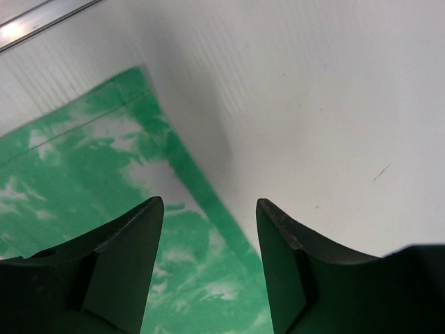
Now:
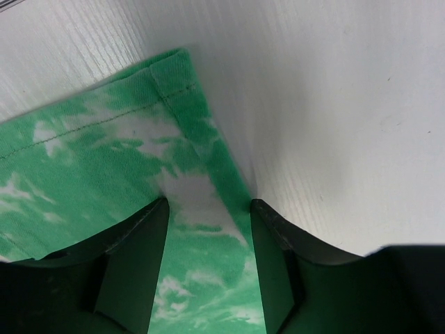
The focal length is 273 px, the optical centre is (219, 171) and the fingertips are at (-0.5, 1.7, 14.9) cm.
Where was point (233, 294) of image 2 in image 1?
[205, 270]
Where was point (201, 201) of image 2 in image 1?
[164, 183]
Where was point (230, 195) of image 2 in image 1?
[187, 175]
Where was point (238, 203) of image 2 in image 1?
[194, 181]
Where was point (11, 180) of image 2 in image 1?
[9, 183]
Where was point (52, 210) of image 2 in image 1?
[43, 208]
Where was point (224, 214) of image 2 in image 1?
[184, 192]
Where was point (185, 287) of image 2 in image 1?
[163, 268]
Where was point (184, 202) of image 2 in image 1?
[151, 186]
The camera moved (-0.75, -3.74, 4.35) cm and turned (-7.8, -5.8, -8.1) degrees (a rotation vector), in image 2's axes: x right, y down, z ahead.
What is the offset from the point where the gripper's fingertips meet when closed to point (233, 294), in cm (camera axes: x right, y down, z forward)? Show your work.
Same point in image 1: (205, 270)
Lens distortion: small
Corrected for the turn = (205, 270) rotated by (7.8, 5.8, 8.1) degrees = (222, 229)
Parallax in y = 229 - 294 = -65 px
Pixels from centre = 229 - 171 = 58 px
Depth = (focal length * move down - pixels from centre * move ahead) / parallax = (273 * (-3.74) - 58 * 4.35) / (-65) = (-1021.02 - 252.3) / (-65) = -1273.32 / (-65) = 19.6 cm
Right of the camera = (x - centre x) * depth / focal length = (233 - 219) * 19.6 / 273 = 1.0 cm
Down from the camera = (y - centre y) * depth / focal length = (294 - 171) * 19.6 / 273 = 8.8 cm
From the fingertips = (right, down, depth) - fingertips = (1.0, 8.8, 19.6) - (-0.5, 1.7, 14.9) = (1.5, 7.1, 4.7) cm
Between the fingers? no
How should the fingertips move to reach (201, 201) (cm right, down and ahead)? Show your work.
Same point in image 1: (164, 183)
Lens distortion: small
Corrected for the turn = (164, 183) rotated by (7.8, 5.8, 8.1) degrees = (194, 140)
Parallax in y = 140 - 201 = -61 px
Pixels from centre = 140 - 171 = -31 px
Depth = (focal length * move down - pixels from centre * move ahead) / parallax = (273 * (-3.74) - (-31) * 4.35) / (-61) = (-1021.02 - (-134.85)) / (-61) = -886.17 / (-61) = 14.5 cm
Right of the camera = (x - centre x) * depth / focal length = (201 - 219) * 14.5 / 273 = -1.0 cm
Down from the camera = (y - centre y) * depth / focal length = (201 - 171) * 14.5 / 273 = 1.6 cm
From the fingertips = (right, down, depth) - fingertips = (-1.0, 1.6, 14.5) - (-0.5, 1.7, 14.9) = (-0.5, -0.1, -0.4) cm
Between the fingers? yes
